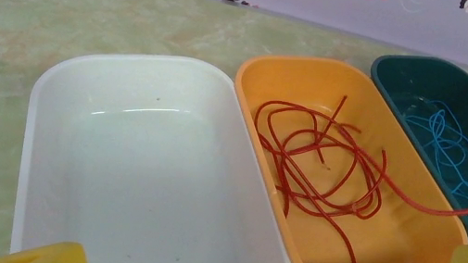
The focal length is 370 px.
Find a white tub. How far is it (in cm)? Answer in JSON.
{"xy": [140, 169], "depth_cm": 32.2}
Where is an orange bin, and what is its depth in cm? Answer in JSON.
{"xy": [404, 246], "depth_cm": 34.2}
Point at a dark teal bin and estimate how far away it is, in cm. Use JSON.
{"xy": [412, 82], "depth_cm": 47.6}
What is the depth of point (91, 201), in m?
0.292
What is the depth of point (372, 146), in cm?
39.2
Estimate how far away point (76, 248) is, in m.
0.089
